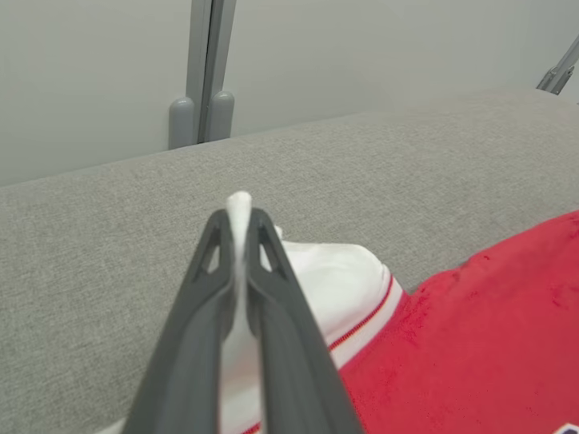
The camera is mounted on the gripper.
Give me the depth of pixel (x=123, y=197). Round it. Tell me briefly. It's about 25 cm away.
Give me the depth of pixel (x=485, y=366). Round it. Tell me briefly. It's about 21 cm away.
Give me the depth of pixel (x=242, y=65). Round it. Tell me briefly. It's about 58 cm away.
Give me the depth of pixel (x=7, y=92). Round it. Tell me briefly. It's about 42 cm away.
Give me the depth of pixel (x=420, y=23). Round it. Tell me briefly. It's about 71 cm away.
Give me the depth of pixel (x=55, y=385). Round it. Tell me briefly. It's about 16 cm away.
